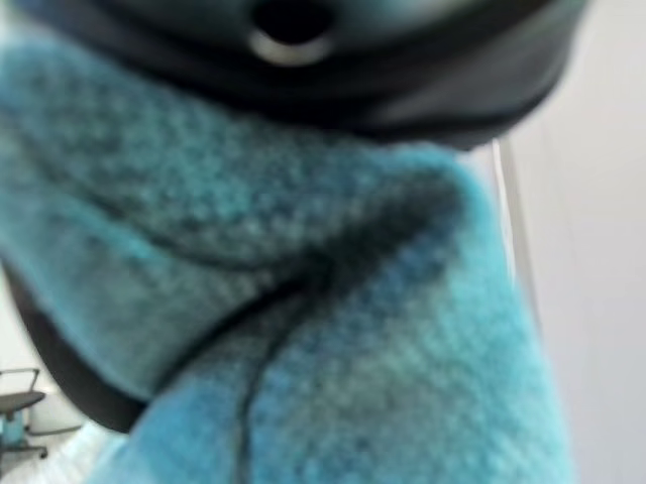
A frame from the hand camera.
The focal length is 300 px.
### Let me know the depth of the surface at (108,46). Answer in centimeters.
approx. 4.8 cm

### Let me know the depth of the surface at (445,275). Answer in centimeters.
approx. 5.7 cm

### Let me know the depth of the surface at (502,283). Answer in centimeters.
approx. 6.1 cm

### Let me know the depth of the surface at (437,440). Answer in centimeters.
approx. 5.2 cm

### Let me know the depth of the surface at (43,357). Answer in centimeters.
approx. 6.4 cm

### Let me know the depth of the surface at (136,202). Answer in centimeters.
approx. 5.1 cm

